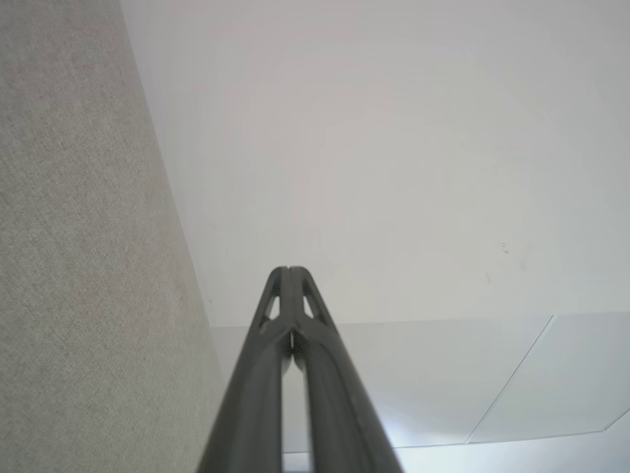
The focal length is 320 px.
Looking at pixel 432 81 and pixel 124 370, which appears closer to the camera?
pixel 124 370

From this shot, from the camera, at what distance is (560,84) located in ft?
1.575

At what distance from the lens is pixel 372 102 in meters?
0.485

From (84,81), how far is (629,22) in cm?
67.4

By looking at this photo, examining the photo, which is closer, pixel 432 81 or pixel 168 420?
pixel 168 420

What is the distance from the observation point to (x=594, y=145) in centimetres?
54.1

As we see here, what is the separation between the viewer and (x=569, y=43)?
45.0 cm

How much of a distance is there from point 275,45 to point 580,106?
1.554 ft

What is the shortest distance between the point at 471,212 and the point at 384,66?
30.7 cm

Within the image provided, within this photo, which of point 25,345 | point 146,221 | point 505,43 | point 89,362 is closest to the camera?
point 25,345

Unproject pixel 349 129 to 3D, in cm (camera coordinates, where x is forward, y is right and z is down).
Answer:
(50.9, 5.4, -17.2)

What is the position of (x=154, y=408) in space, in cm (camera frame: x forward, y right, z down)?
(30.7, -15.8, 17.0)

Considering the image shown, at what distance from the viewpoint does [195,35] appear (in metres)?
0.429

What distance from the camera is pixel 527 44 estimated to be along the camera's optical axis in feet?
1.470

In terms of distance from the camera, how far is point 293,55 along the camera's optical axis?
44.8 centimetres

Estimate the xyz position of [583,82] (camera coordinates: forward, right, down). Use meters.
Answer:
(0.482, 0.400, -0.229)

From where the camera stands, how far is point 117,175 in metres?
0.252

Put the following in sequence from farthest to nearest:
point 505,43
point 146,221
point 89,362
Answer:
point 505,43 → point 146,221 → point 89,362

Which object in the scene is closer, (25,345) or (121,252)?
(25,345)

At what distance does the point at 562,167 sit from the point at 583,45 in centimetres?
19.1

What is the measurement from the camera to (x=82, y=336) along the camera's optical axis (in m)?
0.200

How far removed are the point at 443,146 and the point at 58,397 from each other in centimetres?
55.1

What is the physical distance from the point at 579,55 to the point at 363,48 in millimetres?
311
